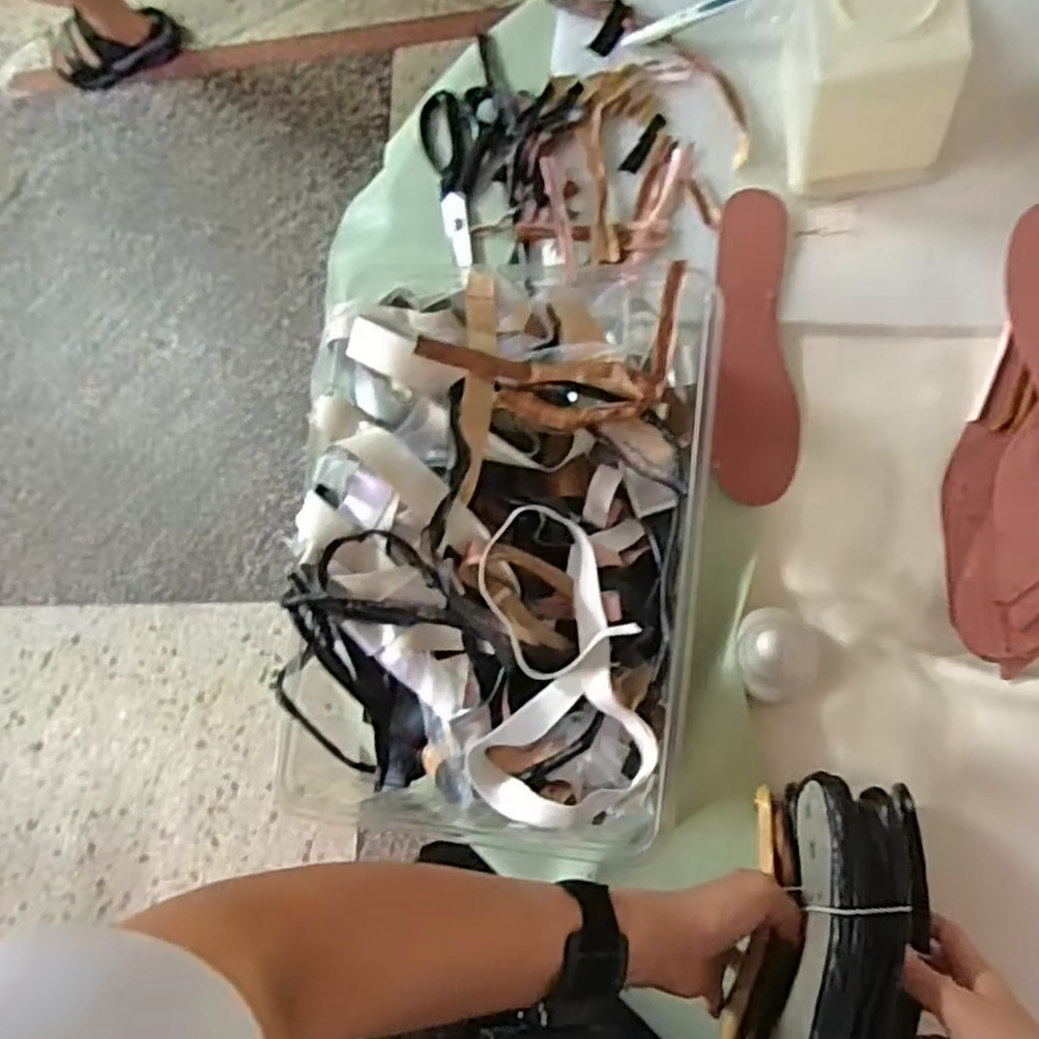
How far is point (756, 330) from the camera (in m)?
0.588
